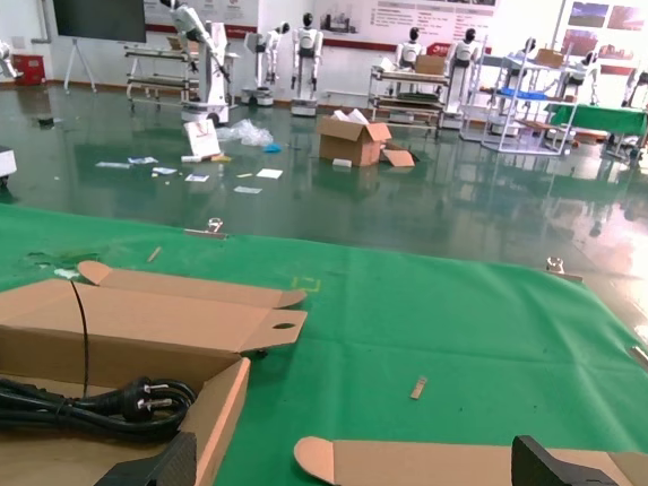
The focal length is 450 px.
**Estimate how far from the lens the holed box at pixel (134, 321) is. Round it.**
Approx. 0.44 meters.

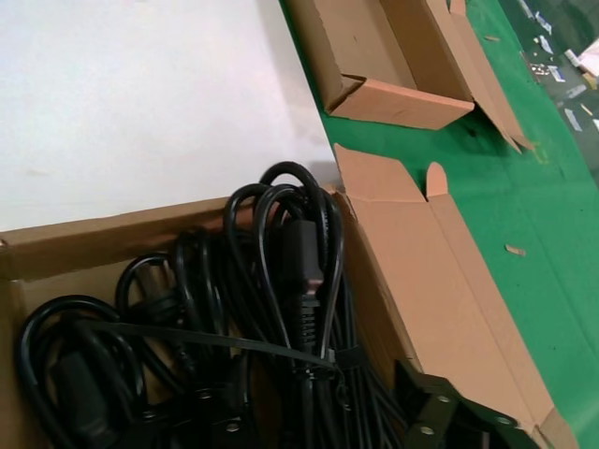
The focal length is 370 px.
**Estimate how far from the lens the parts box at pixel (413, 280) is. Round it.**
Approx. 0.30 meters.

